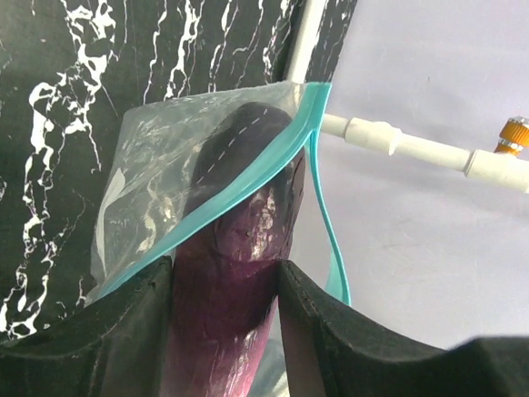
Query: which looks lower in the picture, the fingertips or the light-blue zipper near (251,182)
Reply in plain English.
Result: The fingertips are lower in the picture.
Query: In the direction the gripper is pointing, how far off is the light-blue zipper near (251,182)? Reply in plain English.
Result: Measured along the approach axis, the fingertips are short of the light-blue zipper near (251,182) by 1.4 cm.
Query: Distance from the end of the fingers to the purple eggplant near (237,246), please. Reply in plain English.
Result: The gap between the jaw tips and the purple eggplant near (237,246) is about 1.9 cm.
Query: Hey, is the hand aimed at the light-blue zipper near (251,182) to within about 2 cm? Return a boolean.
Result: false
